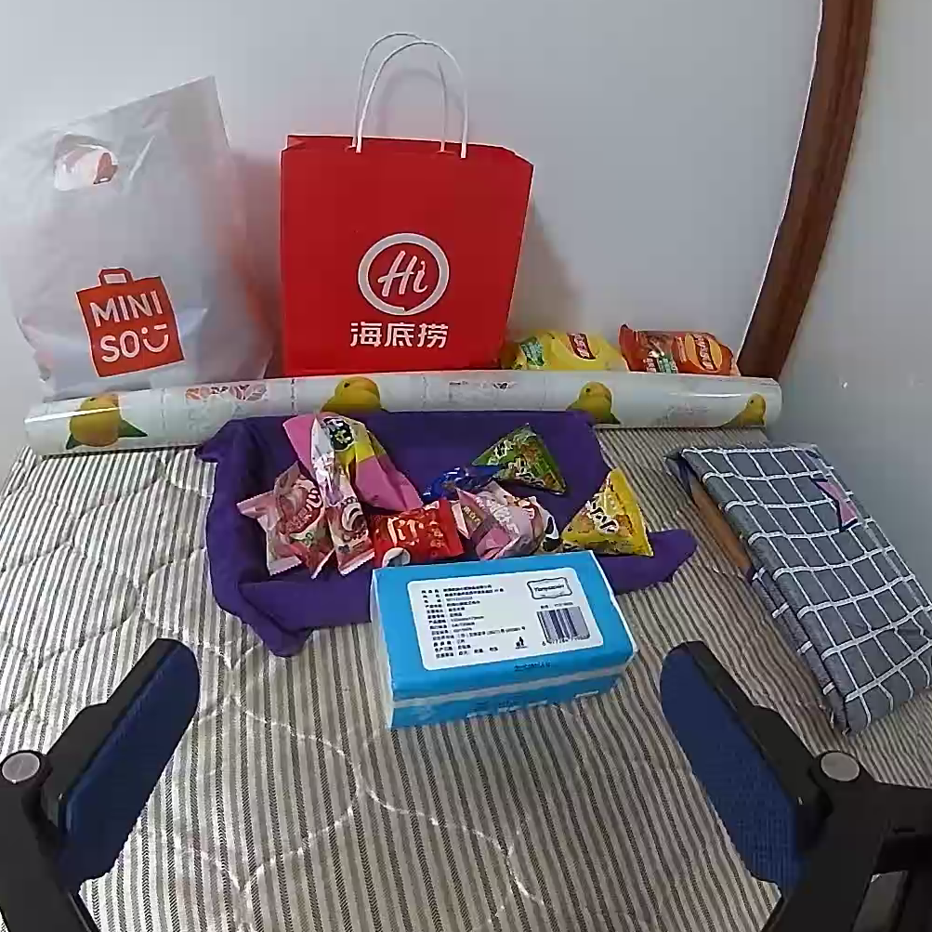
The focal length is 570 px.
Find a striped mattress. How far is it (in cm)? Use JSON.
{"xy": [318, 876], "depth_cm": 25.7}
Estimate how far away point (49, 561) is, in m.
0.396
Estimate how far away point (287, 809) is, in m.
0.286
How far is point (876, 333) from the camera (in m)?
0.577
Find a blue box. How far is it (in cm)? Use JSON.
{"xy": [483, 636], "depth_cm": 33.0}
